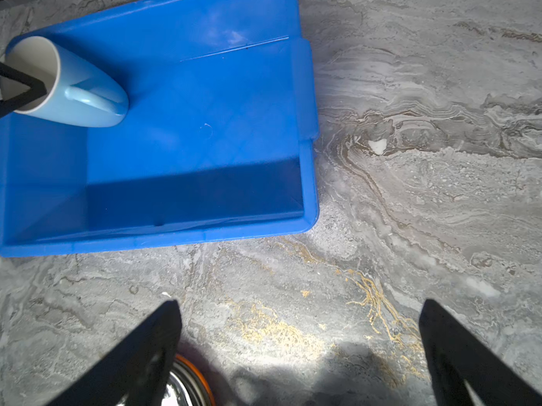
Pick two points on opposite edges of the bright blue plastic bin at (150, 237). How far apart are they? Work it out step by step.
Real span ≈ 24.6 cm
Edge pixels: (139, 1), (162, 246)
Apparent span = √((162 - 139)² + (246 - 1)²) = 246 px
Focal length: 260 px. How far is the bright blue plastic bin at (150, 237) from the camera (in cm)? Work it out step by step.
Depth = focal length × real span / apparent span = 260 × 24.6 / 246 = 26.0 cm
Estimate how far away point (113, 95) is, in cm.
34.8
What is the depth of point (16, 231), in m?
0.299
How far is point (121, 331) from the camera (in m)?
0.354
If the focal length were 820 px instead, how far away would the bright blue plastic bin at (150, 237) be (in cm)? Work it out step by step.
Depth = focal length × real span / apparent span = 820 × 24.6 / 246 = 82.0 cm
